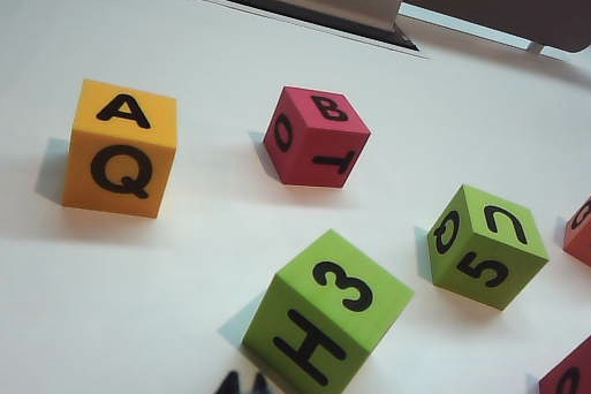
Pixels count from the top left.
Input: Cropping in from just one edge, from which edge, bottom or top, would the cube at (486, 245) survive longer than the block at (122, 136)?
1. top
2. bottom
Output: 1
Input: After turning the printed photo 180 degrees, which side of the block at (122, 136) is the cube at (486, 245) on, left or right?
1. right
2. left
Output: 2
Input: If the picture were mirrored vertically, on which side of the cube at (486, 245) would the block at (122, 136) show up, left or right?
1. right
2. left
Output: 2
